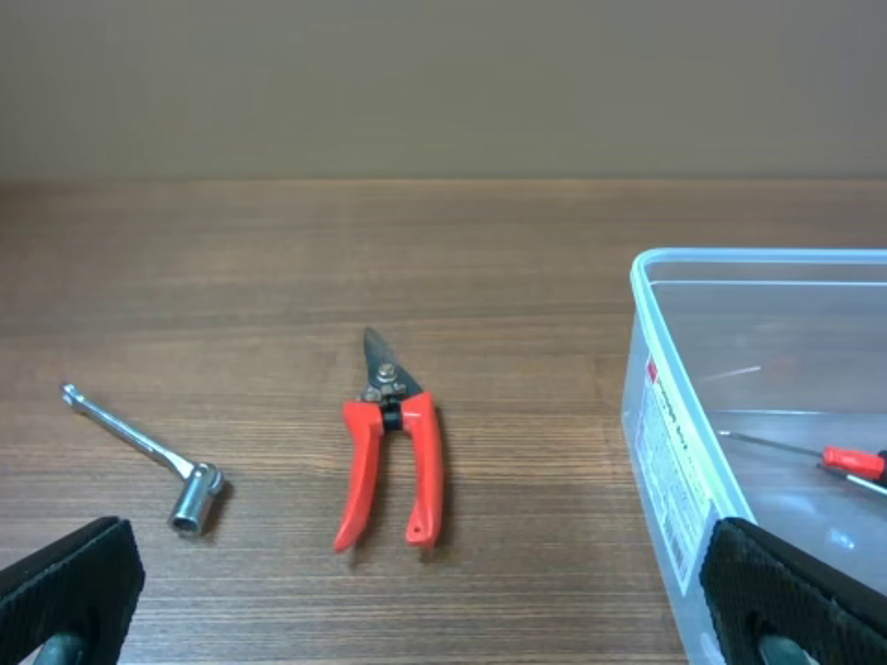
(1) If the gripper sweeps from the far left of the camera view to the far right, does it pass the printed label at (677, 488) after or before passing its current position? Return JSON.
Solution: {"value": "after"}
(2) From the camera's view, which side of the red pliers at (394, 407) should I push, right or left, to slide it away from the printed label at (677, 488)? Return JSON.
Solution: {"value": "right"}
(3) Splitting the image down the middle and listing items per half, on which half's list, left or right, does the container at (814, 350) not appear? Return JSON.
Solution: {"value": "left"}
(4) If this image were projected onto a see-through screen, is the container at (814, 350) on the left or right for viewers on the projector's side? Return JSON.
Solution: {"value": "right"}
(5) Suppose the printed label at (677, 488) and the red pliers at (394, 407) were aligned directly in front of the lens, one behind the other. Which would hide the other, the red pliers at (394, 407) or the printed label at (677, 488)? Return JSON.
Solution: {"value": "the printed label"}
